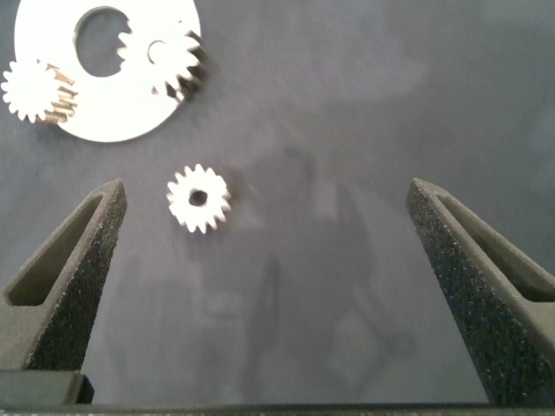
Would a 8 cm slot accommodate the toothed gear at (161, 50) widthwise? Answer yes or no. Yes
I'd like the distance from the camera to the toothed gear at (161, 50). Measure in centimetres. 23.8
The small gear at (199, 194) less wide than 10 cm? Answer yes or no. Yes
